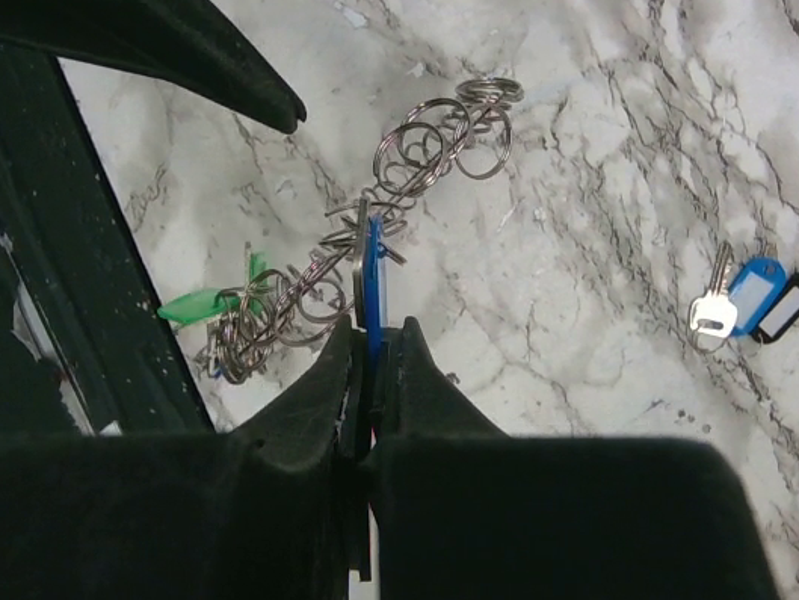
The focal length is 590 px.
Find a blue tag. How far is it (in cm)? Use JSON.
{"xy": [758, 283], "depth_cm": 32.5}
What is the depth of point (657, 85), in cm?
31.1
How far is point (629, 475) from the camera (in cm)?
3.1
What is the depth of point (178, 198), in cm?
31.8
